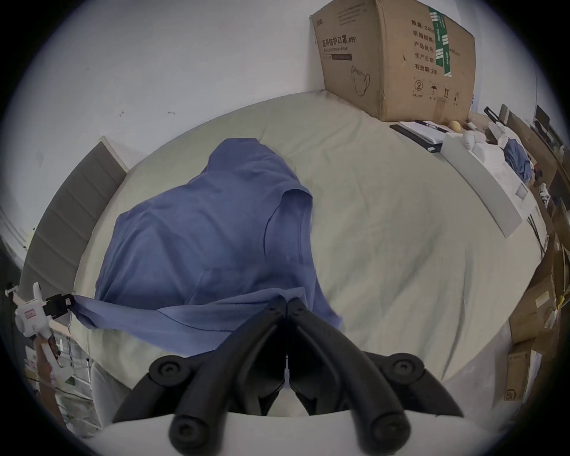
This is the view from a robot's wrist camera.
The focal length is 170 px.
| distant one of the point at [206, 235], the point at [409, 279] | the point at [206, 235] |
| lens-to-point at [191, 203] distance | 32.2 cm |
| the point at [411, 198] depth (from camera) | 23.0 cm |
| the point at [388, 201] depth (from camera) | 23.8 cm |
| distance between the point at [191, 203] and the point at [411, 198] | 42.2 cm |
| farther from lens, the point at [146, 217] or the point at [365, 336] | the point at [146, 217] |
